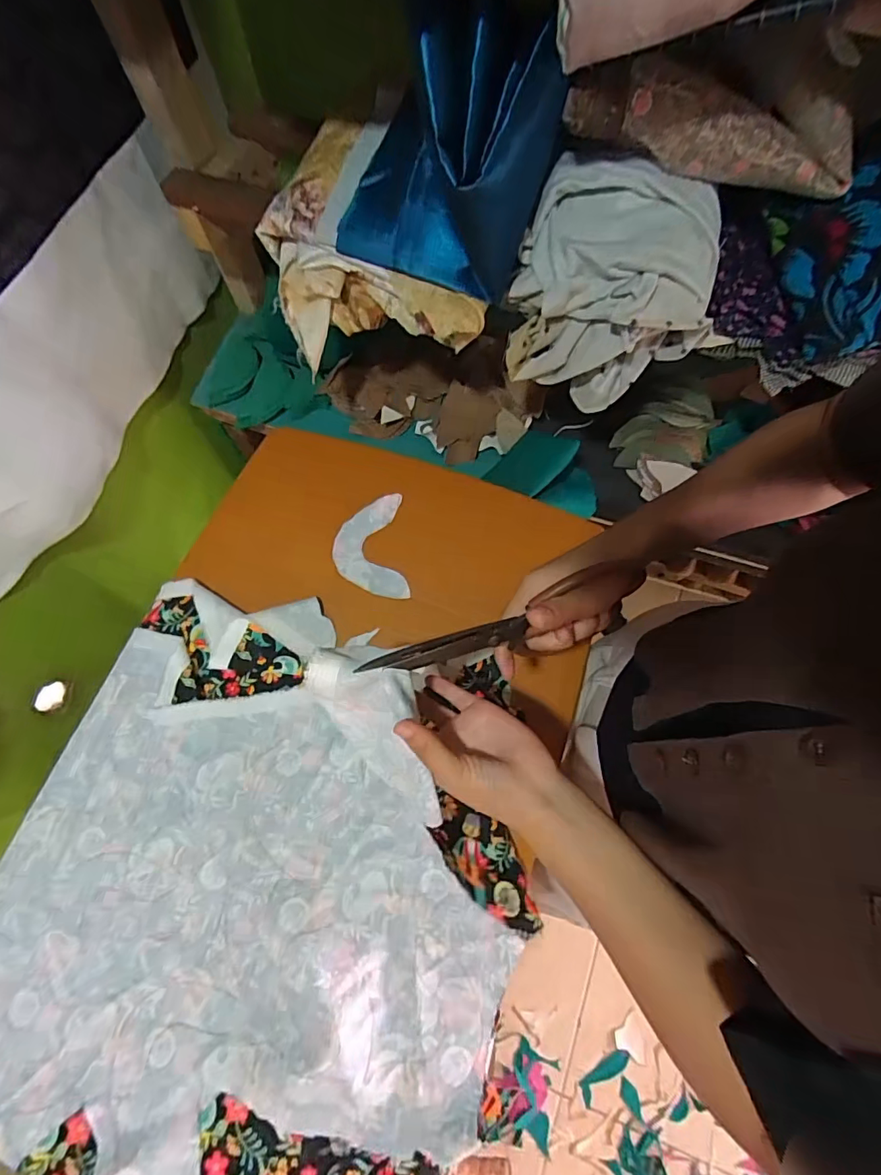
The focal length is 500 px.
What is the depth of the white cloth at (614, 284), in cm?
50.6
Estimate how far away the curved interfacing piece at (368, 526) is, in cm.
60.7
